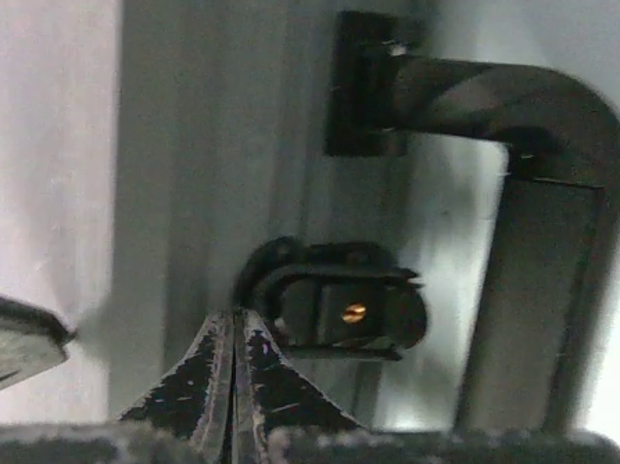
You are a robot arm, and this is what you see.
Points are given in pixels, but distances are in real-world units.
Going straight from the point at x=512, y=205 to the point at x=74, y=360 covers 12.9 cm.
The camera depth at the point at x=386, y=351 is 17.3 cm.
Measured from the camera, the point at x=192, y=17 is 13.0 cm away.
